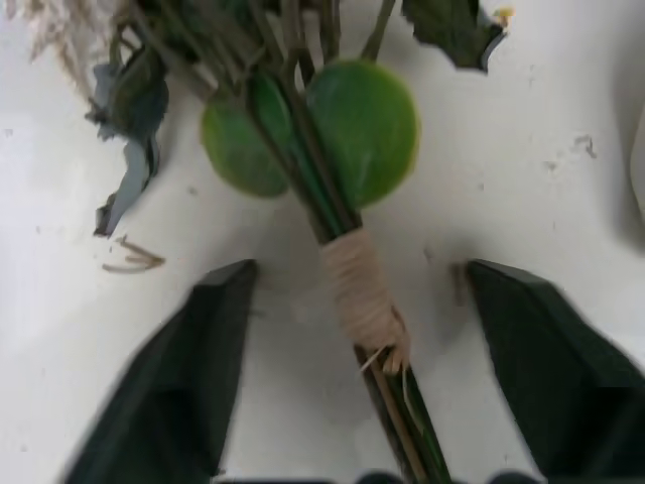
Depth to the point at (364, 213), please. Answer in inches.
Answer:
Approx. 4.5 inches
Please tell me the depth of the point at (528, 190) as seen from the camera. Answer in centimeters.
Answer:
Approx. 11.4 centimeters
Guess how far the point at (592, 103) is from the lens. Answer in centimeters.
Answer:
Approx. 11.3 centimeters
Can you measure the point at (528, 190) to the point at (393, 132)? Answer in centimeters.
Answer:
Approx. 5.0 centimeters
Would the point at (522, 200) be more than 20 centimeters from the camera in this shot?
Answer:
No
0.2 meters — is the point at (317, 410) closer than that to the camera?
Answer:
Yes
